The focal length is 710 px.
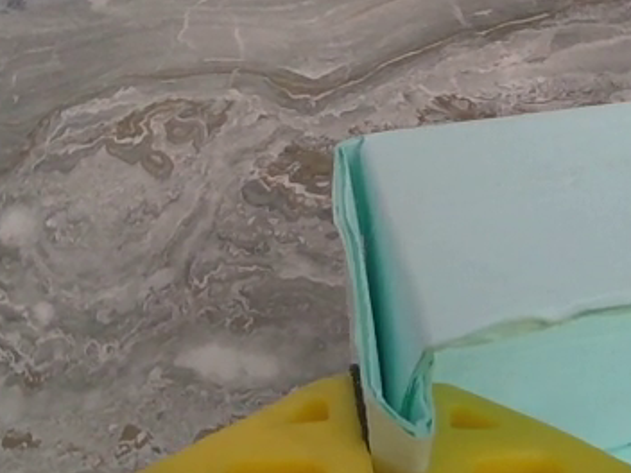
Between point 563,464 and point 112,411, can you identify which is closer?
point 563,464

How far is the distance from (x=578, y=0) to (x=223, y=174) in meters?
0.19

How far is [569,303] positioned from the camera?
0.07 metres

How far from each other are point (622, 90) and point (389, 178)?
0.23 m

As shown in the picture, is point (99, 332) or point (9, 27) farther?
point (9, 27)

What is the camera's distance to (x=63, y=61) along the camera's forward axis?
1.150 feet

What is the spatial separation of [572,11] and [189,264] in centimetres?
21.1

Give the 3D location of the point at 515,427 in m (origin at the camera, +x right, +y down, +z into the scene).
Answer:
(0.022, 0.021, 0.077)

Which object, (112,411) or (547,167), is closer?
(547,167)

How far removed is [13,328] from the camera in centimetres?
25.1

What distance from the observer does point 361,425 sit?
7.9 centimetres

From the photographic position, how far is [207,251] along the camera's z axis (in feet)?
0.85

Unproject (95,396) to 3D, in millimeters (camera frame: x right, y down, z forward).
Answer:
(-67, 49, 228)

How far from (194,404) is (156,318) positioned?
3.6 centimetres

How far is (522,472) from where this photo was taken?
0.07m

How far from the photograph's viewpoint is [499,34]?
1.026 ft

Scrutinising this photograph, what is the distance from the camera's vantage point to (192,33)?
0.35 m

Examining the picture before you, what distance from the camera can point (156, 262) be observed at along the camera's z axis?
259 mm

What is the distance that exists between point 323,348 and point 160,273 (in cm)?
6.8

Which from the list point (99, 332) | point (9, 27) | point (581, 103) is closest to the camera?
point (99, 332)

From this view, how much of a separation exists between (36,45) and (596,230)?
1.144ft

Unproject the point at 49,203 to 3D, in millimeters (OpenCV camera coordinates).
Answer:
(-104, -14, 287)

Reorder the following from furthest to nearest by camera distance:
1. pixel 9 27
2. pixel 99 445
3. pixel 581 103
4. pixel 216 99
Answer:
1. pixel 9 27
2. pixel 216 99
3. pixel 581 103
4. pixel 99 445
